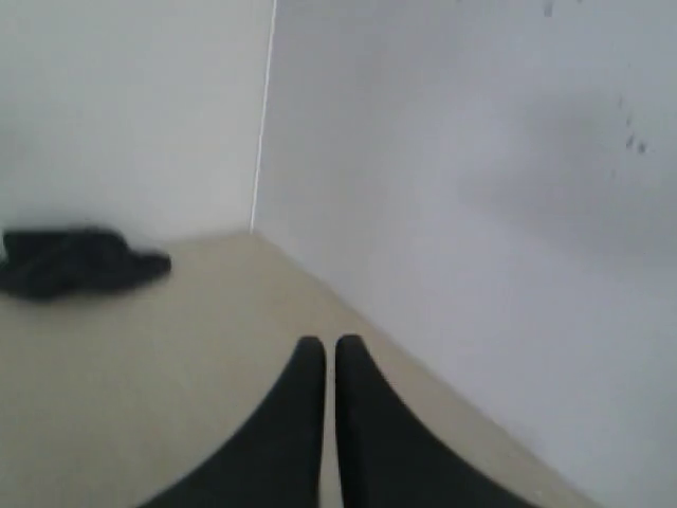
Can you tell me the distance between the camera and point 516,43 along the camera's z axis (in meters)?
0.46

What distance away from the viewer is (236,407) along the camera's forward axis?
1.683ft

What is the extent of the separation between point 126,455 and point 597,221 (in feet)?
1.43

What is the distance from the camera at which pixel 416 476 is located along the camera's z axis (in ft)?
0.22

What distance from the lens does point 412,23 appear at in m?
0.55

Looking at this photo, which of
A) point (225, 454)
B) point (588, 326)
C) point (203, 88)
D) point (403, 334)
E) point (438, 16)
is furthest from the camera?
point (203, 88)

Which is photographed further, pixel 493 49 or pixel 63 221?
pixel 63 221

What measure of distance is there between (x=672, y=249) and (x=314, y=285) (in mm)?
467

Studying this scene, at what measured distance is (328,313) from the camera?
0.69 meters

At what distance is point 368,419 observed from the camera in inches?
3.22

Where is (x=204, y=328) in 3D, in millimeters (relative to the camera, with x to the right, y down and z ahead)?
(-157, 115, 624)

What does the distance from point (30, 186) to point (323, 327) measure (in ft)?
1.33

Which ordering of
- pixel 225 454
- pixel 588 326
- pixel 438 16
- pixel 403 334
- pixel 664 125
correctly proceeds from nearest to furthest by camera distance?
pixel 225 454 → pixel 664 125 → pixel 588 326 → pixel 438 16 → pixel 403 334

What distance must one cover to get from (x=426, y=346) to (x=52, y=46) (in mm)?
553

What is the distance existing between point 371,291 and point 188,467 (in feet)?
1.00

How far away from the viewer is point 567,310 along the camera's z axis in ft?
1.50

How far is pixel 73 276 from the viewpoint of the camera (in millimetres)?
629

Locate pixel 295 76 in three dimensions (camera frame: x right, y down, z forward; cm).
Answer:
(-5.7, -21.5, 72.5)

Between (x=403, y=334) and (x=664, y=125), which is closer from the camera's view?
(x=664, y=125)

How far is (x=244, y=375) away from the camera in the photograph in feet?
1.83

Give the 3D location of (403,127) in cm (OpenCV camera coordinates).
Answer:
(7.4, -11.6, 57.8)

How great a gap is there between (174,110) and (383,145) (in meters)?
0.31

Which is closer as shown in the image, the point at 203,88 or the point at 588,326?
the point at 588,326
